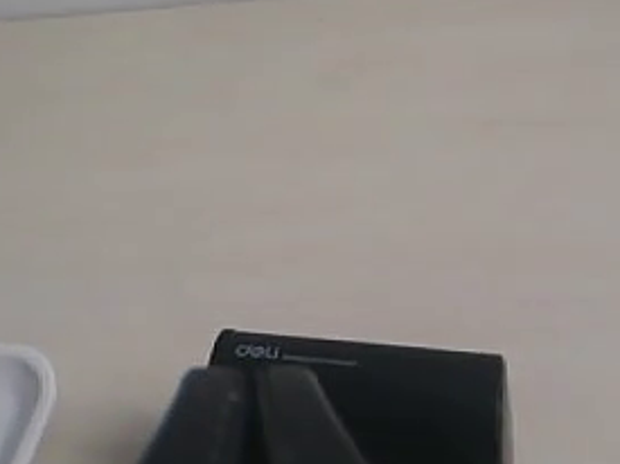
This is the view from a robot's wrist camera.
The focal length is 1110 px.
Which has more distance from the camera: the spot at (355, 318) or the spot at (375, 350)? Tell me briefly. Probably the spot at (355, 318).
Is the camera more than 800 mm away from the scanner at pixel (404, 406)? no
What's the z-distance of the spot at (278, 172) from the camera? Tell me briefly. Looks like 534 mm.
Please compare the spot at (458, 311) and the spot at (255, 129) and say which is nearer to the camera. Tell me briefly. The closer one is the spot at (458, 311).
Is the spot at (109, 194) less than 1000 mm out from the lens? yes
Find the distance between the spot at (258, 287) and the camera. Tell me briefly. Roughly 478 mm from the viewpoint.
